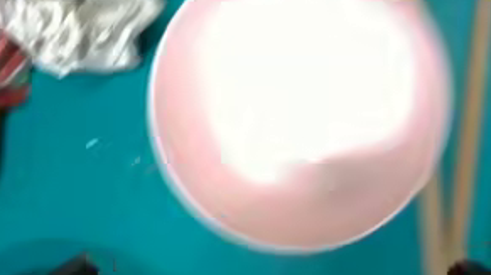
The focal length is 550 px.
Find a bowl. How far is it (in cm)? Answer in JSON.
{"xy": [299, 90], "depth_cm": 25.1}
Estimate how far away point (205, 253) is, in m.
0.267
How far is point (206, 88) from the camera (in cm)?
24.3
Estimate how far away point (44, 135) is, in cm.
29.4
